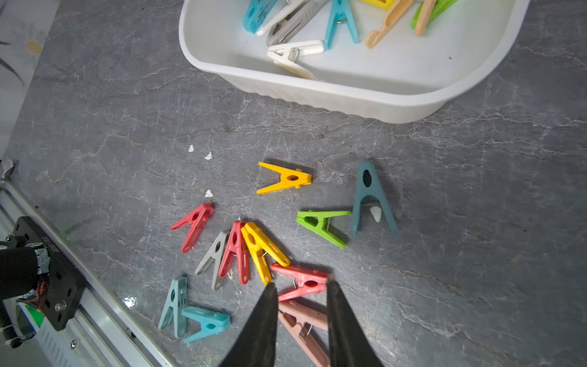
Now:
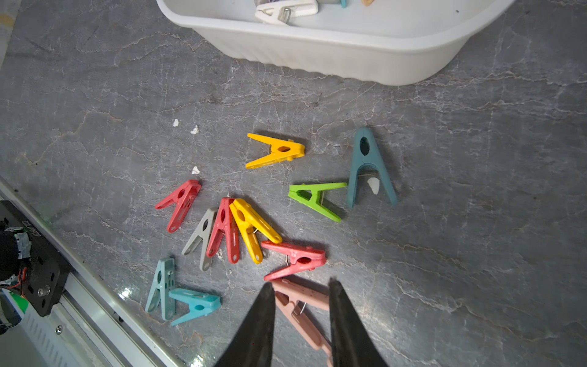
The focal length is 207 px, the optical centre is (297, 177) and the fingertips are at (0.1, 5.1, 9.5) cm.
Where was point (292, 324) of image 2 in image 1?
[299, 345]
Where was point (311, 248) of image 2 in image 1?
[318, 271]
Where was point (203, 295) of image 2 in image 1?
[214, 314]
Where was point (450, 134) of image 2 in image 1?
[446, 168]
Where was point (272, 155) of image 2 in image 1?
[282, 183]
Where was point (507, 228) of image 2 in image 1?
[501, 258]
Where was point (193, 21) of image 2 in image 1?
[214, 67]
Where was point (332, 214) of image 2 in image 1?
[337, 240]
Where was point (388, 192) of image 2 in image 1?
[389, 221]
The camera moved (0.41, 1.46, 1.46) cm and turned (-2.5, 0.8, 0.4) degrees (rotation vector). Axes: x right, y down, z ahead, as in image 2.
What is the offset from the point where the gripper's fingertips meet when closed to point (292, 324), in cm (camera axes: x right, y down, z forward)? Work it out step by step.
Same point in image 1: (299, 345)
Lens distortion: small
Corrected for the turn = (299, 345) rotated by (2.5, -0.8, -0.4) degrees = (297, 331)
Disparity in y = 331 − 324 = 7 px, too small to triangulate
Depth by eye ≈ 17.4 cm
Right of the camera ≈ -0.4 cm
Down from the camera ≈ 11.5 cm
From the fingertips = (right, down, depth) − fingertips = (-0.4, 11.5, 17.4) − (0.1, 5.1, 9.5) = (-0.5, 6.4, 7.9) cm
Between the fingers? no
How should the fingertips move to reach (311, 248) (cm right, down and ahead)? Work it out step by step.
Same point in image 1: (318, 271)
Lens distortion: small, but non-square pixels can throw off triangulation
Depth by eye ≈ 16.7 cm
Right of the camera ≈ 1.2 cm
Down from the camera ≈ 5.3 cm
From the fingertips = (right, down, depth) − fingertips = (1.2, 5.3, 16.7) − (0.1, 5.1, 9.5) = (1.1, 0.2, 7.2) cm
Between the fingers? no
